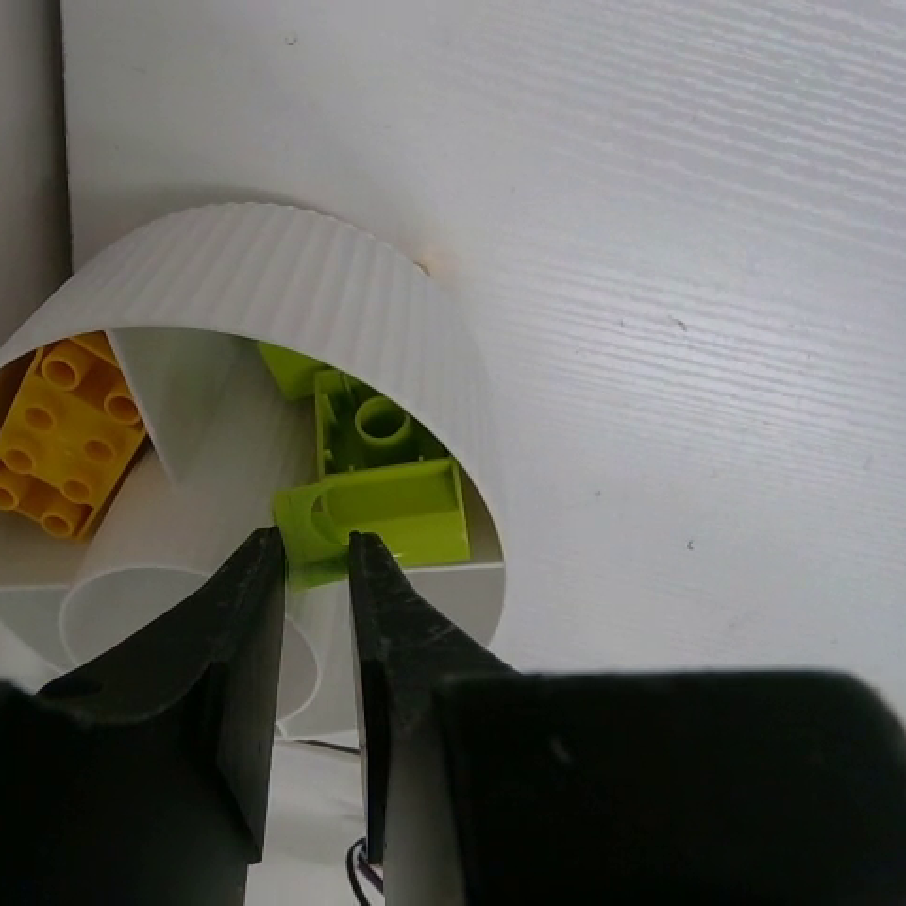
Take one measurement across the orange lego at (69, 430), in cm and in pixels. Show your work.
Real size ≈ 3.1 cm
Endpoints: (13, 402), (131, 461)
Size in the image = √((131 - 13)² + (461 - 402)²) = 132 px
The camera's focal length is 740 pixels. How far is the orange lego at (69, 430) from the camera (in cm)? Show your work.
Depth = focal length · real size / size in the image = 740 · 3.1 / 132 = 17.4 cm
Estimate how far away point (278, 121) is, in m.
0.21
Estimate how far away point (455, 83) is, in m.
0.20
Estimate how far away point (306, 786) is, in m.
0.44
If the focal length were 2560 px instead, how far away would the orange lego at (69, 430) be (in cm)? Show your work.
Depth = focal length · real size / size in the image = 2560 · 3.1 / 132 = 60.1 cm
